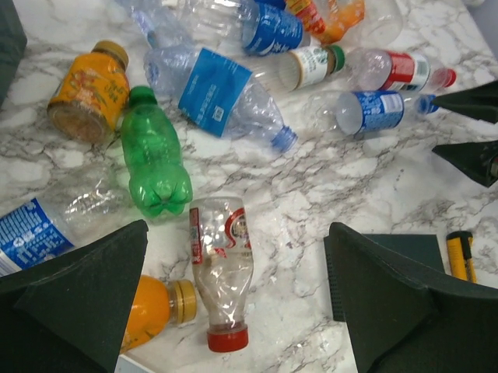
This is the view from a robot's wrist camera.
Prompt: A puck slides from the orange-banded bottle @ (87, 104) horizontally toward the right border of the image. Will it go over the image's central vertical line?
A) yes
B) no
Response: A

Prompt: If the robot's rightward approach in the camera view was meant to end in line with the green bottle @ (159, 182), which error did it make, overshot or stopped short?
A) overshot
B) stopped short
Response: A

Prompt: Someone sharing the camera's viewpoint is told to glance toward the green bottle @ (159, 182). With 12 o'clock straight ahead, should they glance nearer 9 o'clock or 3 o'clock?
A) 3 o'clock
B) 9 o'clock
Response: B

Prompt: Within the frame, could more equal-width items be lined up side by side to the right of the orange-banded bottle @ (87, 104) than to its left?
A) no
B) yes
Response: B

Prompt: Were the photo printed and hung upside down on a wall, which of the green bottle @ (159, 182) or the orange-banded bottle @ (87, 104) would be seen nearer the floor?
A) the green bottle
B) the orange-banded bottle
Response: B

